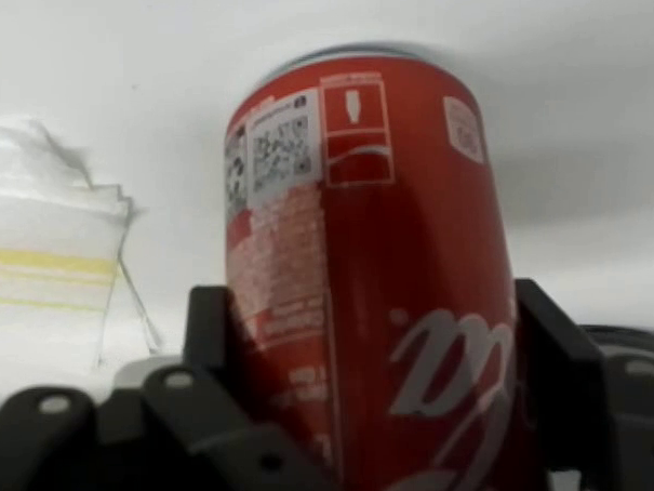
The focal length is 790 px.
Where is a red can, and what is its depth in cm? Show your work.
Pixel: (370, 275)
Endpoints: (232, 306), (507, 259)
Size in the image = √((507 − 232)² + (306 − 259)²) = 279 px
Physical size ≈ 5.0 cm
Distance = focal length × physical size ÷ size in the image = 790 × 5.0 ÷ 279 = 14.2 cm
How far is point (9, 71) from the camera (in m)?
0.164
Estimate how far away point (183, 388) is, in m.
0.121
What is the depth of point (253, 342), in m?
0.139
